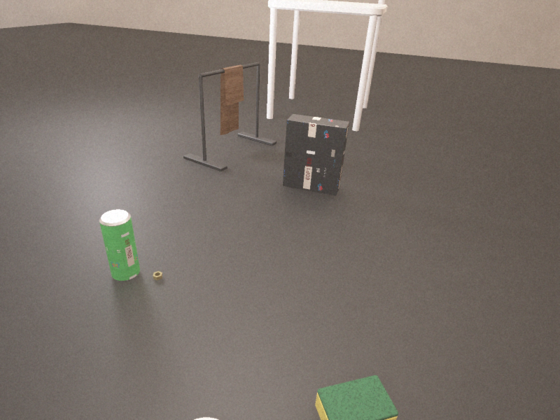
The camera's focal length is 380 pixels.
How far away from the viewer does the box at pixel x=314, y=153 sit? 103.7 centimeters.
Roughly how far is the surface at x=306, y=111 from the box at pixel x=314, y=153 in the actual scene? 82.2 centimeters.
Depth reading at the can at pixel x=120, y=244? 68.5 centimeters.
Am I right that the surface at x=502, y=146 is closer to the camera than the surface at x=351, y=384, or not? No.
